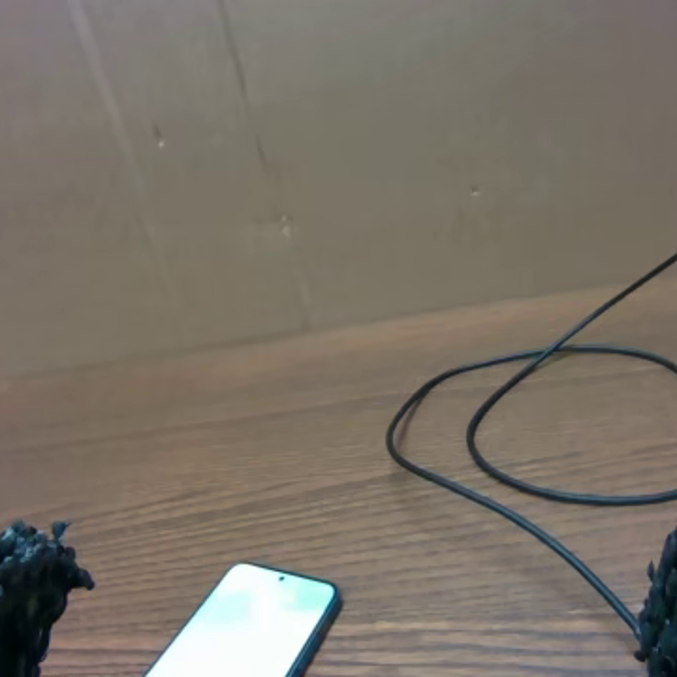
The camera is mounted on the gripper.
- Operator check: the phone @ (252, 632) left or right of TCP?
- Left
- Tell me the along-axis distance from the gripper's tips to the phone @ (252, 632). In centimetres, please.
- 14.9 centimetres
